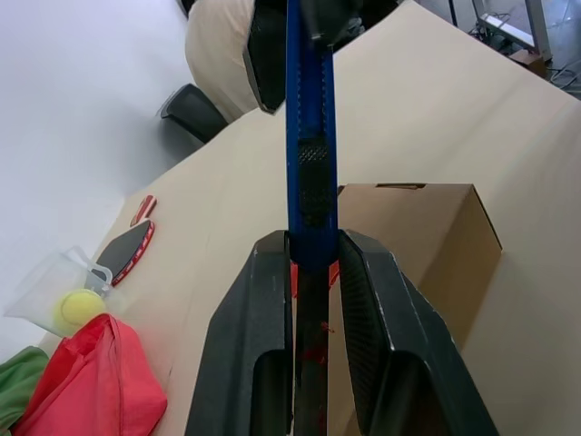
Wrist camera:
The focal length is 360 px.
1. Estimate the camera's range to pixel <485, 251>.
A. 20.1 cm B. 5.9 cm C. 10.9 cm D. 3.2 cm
A.
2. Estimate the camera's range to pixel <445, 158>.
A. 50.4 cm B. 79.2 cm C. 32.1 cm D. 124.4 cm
C.
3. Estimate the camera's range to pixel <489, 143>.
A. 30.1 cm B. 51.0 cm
A.
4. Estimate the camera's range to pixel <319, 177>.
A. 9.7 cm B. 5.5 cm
A.
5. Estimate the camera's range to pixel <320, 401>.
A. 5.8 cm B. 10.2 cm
B.
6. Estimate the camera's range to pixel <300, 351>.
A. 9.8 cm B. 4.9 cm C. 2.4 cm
A.
